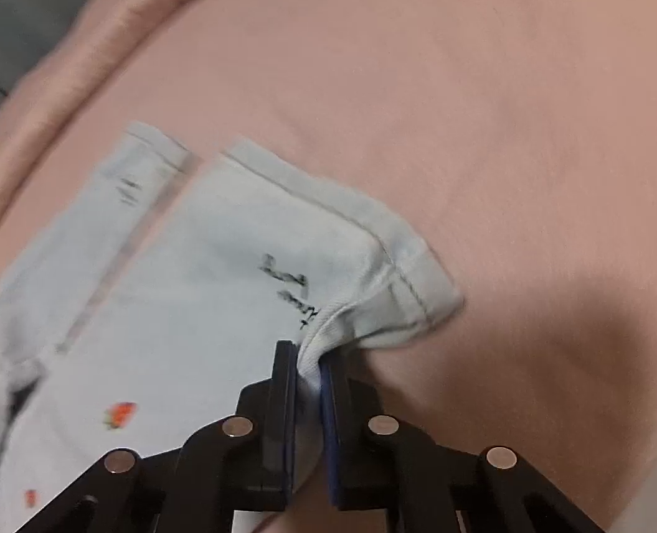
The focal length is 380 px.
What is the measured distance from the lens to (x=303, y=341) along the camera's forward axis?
110 mm

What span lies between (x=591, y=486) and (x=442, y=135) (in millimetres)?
130

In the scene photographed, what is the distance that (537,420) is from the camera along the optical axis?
0.289 ft

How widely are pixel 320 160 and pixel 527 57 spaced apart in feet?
0.342

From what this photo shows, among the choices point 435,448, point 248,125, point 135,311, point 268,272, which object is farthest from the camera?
point 248,125

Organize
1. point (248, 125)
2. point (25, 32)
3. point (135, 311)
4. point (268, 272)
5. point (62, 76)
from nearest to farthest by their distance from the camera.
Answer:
point (268, 272) < point (135, 311) < point (248, 125) < point (62, 76) < point (25, 32)

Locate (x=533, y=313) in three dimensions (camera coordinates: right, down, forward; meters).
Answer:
(0.060, 0.014, 0.101)

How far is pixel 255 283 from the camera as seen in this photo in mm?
137

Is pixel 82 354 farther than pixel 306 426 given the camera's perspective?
Yes

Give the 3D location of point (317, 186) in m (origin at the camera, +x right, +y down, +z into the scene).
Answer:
(-0.004, -0.029, 0.139)

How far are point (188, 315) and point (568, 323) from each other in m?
0.135

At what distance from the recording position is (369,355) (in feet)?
0.382

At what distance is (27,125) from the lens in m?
0.397

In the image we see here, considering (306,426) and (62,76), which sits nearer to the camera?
(306,426)

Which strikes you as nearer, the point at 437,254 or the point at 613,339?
the point at 613,339

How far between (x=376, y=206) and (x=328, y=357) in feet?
0.176

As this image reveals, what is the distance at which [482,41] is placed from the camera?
0.146 metres

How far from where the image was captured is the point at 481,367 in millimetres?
102

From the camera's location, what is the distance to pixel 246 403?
3.41 inches

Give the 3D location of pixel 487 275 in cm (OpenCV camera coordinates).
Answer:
(4.9, 0.3, 11.2)

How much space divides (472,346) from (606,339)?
0.042 meters

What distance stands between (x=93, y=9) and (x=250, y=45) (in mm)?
862

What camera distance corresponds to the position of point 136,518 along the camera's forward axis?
2.09 inches
